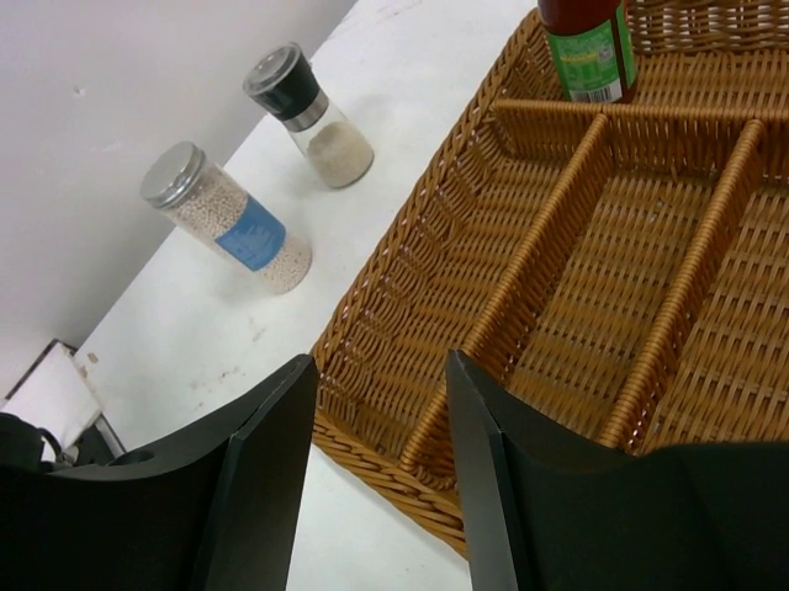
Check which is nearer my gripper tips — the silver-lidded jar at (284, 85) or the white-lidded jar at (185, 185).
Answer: The white-lidded jar
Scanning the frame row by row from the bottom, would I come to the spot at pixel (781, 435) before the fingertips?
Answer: Yes
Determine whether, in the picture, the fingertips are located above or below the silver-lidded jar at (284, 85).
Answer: Below
